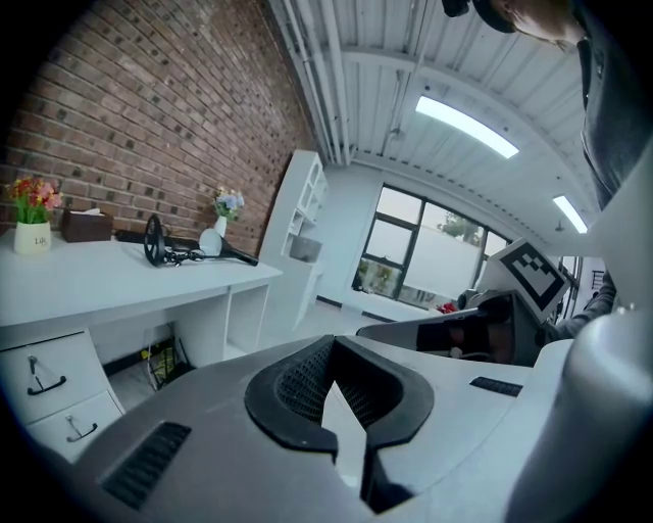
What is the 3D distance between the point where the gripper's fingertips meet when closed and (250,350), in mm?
1143

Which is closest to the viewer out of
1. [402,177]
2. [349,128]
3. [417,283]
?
[349,128]

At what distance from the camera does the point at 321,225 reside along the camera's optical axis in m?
2.691

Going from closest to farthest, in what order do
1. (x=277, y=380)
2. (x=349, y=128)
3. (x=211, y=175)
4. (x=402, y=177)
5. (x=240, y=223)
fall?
(x=277, y=380)
(x=211, y=175)
(x=240, y=223)
(x=349, y=128)
(x=402, y=177)

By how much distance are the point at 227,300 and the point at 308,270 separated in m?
0.950

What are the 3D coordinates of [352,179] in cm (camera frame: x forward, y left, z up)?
(262.2, -40.3, 152.6)

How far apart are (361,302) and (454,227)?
248.1 centimetres

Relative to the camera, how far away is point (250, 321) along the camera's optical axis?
91.5 cm

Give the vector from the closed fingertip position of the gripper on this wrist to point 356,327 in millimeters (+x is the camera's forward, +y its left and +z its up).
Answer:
(2051, -375, -895)

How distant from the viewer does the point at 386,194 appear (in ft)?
9.113

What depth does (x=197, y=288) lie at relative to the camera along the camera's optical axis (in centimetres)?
35.9

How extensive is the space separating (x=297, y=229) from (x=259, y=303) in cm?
107.2

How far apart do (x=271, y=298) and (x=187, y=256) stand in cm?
119.1

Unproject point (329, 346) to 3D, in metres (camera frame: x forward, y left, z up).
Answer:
(0.095, 0.001, -0.056)

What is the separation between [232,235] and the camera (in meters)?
1.169

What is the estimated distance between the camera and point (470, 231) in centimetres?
262.5

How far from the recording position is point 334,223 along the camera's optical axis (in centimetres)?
267.6

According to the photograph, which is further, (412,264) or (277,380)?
(412,264)

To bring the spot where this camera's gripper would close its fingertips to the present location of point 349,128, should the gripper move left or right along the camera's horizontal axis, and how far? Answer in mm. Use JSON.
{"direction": "right", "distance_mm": 276}

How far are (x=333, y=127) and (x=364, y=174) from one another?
116.5 centimetres

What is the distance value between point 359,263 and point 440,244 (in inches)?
67.02

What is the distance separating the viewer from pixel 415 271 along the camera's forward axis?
2.816 meters

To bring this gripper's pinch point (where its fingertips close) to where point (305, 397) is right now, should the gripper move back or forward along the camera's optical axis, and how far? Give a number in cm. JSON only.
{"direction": "back", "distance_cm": 3.9}

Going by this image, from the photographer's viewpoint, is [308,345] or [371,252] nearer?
[308,345]

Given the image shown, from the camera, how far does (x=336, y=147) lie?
2031 mm

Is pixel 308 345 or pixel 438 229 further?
pixel 438 229

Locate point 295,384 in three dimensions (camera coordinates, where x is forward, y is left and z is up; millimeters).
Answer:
(66, 18, -62)
